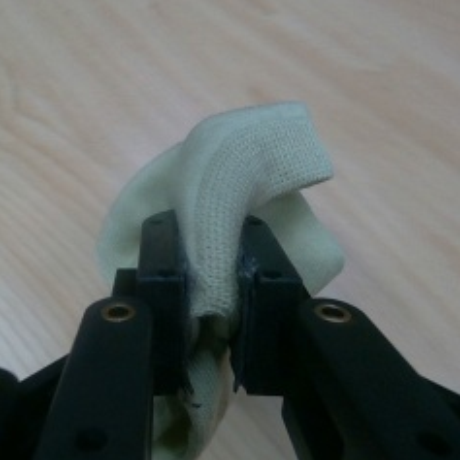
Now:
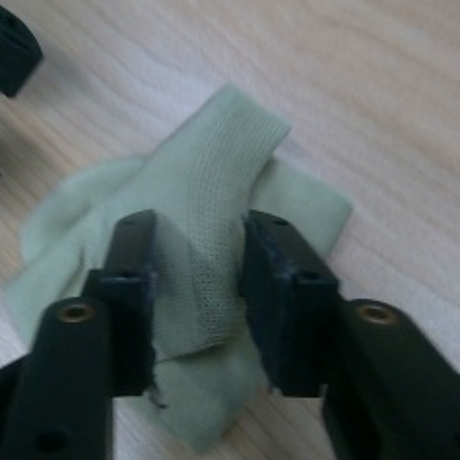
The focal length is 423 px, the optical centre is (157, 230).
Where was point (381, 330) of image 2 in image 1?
on the gripper
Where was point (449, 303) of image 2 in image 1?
out of view
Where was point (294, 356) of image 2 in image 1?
on the gripper
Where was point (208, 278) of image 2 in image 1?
moved
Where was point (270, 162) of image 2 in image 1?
moved
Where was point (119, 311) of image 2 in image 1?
on the gripper
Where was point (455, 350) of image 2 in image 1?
out of view
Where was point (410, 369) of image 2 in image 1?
on the gripper
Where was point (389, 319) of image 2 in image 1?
on the gripper
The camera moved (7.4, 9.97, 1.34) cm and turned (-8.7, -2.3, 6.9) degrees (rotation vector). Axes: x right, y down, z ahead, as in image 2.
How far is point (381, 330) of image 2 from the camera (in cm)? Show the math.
Match in image 1: it moves with the camera, so can't triangulate
Depth by eye ≈ 6.3 cm
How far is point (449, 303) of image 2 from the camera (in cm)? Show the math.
Match in image 1: out of view, so can't triangulate
Depth by eye ≈ 11.7 cm
